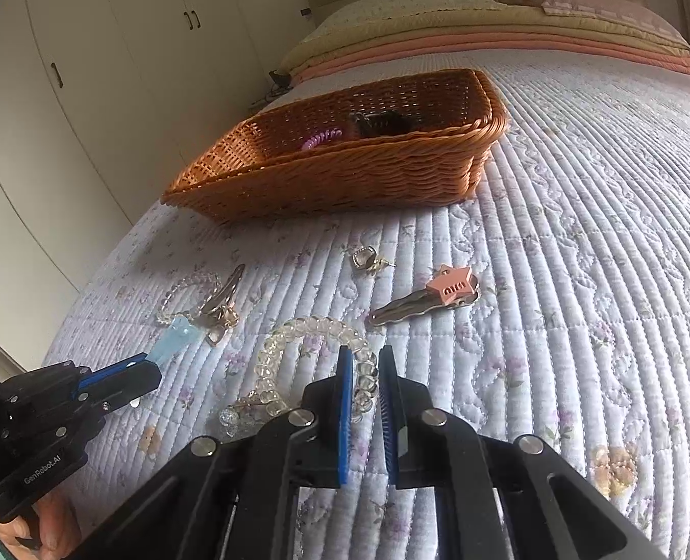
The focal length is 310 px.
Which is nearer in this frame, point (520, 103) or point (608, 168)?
point (608, 168)

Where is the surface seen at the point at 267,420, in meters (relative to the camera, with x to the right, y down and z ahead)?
(-0.038, 0.066, 0.136)

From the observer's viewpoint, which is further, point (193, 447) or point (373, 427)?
point (373, 427)

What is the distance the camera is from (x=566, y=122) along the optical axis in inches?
9.74

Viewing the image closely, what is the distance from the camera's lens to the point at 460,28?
732 mm

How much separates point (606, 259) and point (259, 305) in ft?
0.686

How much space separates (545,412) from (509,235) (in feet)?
0.351

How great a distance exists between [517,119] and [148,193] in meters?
1.306

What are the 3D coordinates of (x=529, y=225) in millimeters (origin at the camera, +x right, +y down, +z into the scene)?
(112, -34, 166)

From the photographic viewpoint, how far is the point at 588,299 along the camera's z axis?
120 millimetres

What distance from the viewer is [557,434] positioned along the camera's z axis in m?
0.088

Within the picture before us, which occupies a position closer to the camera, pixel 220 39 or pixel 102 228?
pixel 102 228

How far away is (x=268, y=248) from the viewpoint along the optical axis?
23.5 cm

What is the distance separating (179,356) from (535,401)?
8.00 inches

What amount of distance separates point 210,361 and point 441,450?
150 millimetres

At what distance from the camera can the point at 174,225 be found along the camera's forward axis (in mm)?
350

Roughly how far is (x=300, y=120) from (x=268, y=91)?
1.843 meters

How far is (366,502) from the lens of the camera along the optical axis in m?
0.098

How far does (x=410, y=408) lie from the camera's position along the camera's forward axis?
0.266 feet

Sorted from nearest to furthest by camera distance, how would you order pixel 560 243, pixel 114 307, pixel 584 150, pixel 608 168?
pixel 560 243, pixel 608 168, pixel 584 150, pixel 114 307

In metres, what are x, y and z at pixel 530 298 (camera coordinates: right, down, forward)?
(0.089, 0.009, 0.133)

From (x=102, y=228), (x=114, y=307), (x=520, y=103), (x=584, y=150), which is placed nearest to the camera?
(x=584, y=150)

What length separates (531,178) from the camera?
0.196m
